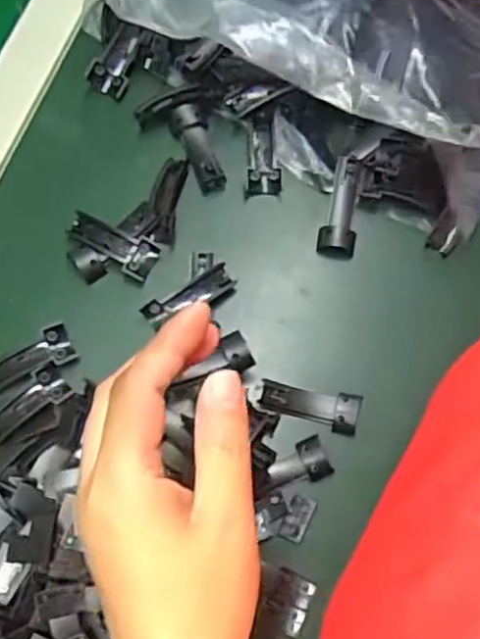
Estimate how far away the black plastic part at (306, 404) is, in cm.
40.9
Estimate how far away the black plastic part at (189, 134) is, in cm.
45.4
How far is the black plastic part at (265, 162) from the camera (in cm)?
45.6
